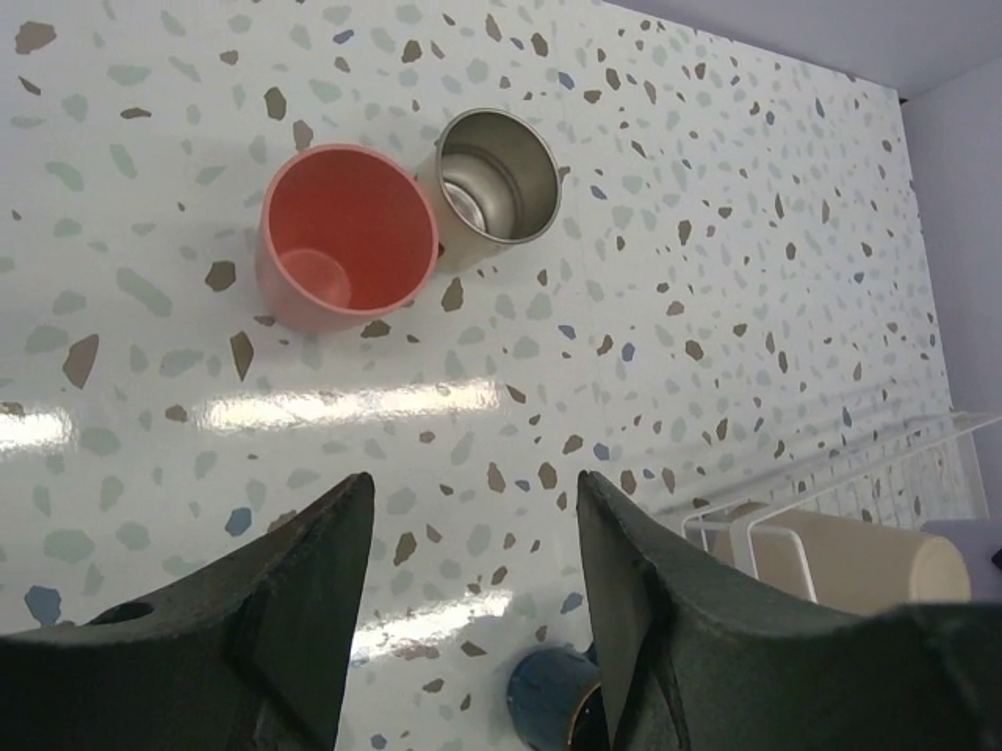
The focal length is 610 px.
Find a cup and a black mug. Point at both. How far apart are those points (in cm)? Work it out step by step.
Cup: pixel (349, 233), depth ~ 33.6 cm
Black mug: pixel (555, 687), depth ~ 35.0 cm
Difference in the image plane ~ 28.2 cm
Depth difference = 35.0 - 33.6 = 1.4 cm
Straight-line distance = sqrt(difference in the image plane**2 + depth difference**2) = sqrt(28.2**2 + 1.4**2) = 28.2 cm
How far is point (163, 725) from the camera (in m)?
0.06
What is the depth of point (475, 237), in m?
0.33
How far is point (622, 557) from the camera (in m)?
0.10
